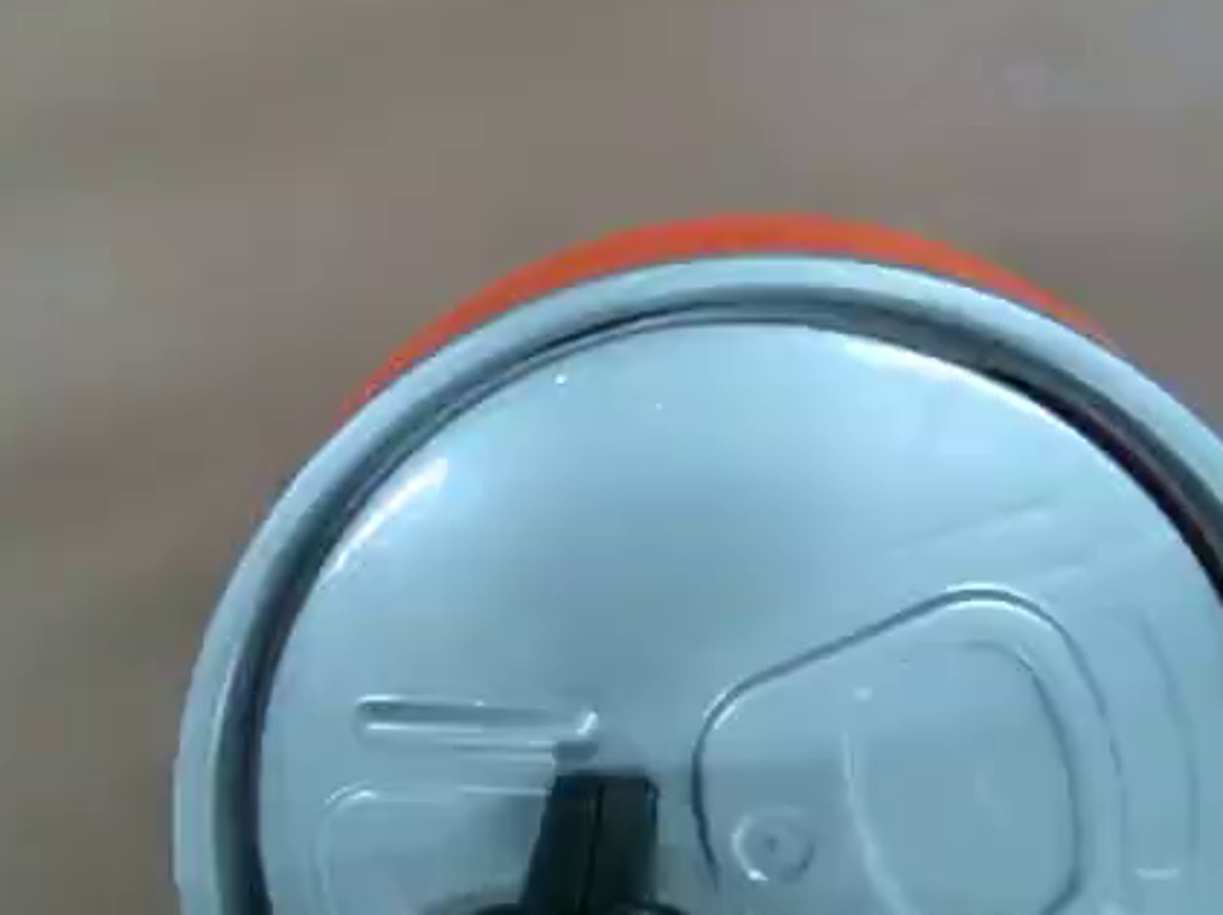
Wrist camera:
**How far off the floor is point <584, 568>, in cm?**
about 20.4 cm

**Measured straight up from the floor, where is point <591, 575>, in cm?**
about 20.4 cm

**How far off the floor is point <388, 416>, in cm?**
about 20.6 cm

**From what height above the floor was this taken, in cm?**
about 35.2 cm

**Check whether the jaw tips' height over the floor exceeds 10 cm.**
yes

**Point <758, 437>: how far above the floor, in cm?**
about 20.4 cm

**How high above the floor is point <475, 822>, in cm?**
about 20.4 cm

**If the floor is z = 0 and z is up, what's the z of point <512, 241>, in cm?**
about 0.0 cm

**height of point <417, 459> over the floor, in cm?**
about 20.4 cm

